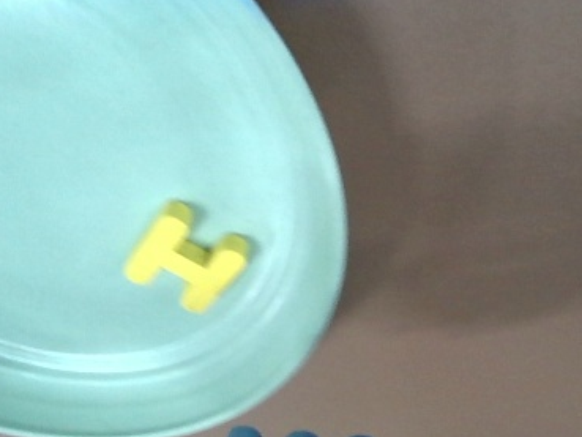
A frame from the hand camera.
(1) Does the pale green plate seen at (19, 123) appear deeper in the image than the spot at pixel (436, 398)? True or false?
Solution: False
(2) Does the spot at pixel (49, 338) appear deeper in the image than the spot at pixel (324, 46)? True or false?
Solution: True
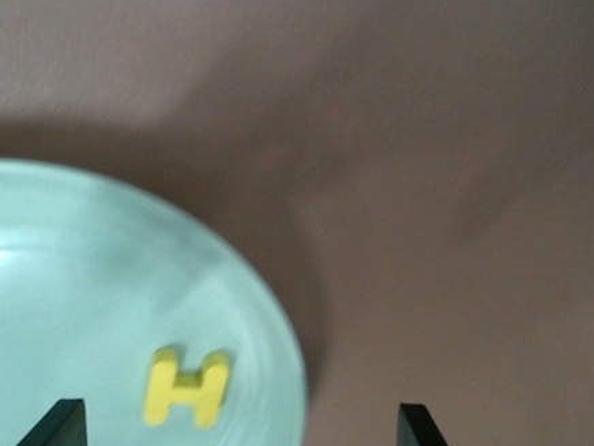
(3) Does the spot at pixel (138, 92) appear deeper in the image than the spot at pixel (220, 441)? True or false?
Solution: False
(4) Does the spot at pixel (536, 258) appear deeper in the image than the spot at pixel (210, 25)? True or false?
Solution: True
